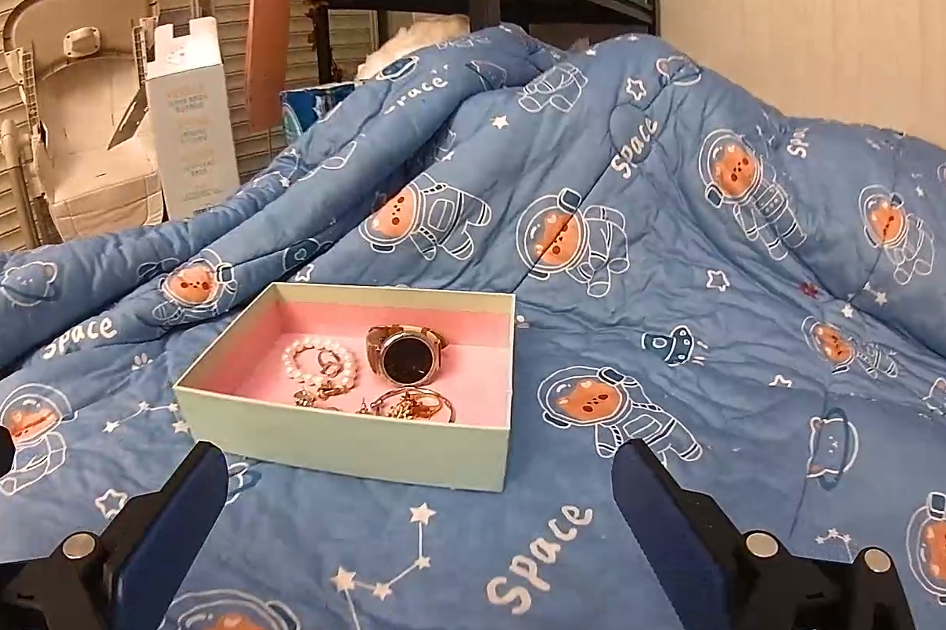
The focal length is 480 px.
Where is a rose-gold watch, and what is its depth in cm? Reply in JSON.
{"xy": [403, 356], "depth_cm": 33.0}
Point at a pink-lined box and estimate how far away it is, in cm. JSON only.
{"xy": [238, 416], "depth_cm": 25.9}
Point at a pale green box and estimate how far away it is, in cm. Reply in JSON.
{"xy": [459, 455], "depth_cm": 23.9}
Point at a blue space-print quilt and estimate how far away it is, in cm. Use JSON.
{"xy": [807, 310], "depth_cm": 35.1}
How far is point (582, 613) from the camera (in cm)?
17.5
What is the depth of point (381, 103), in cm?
52.4
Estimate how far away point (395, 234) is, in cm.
41.8
